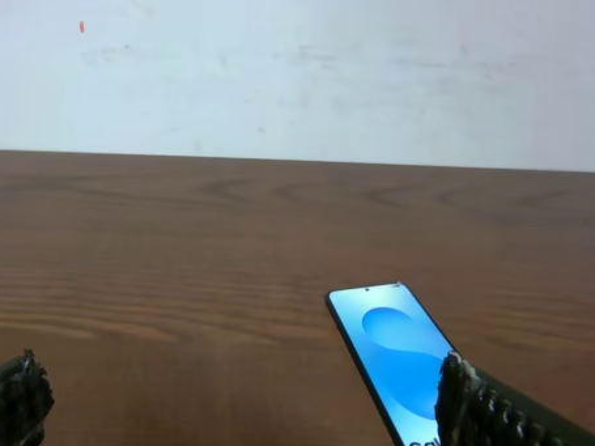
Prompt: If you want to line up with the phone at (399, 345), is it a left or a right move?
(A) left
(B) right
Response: B

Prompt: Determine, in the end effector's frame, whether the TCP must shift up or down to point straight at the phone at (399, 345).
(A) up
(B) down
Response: B

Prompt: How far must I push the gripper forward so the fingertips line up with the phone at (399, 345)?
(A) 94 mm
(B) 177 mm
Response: B

